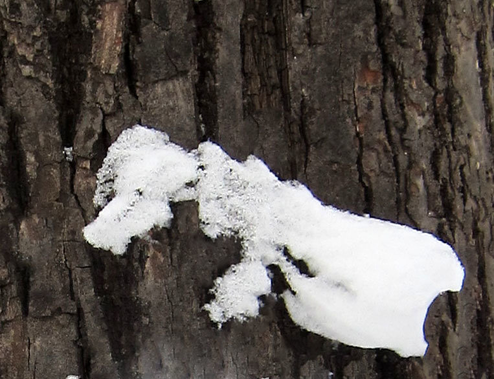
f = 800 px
Input: Camera-to-snow drip shape range? Reply in plain English.
Output: It's about 48.1 cm away.
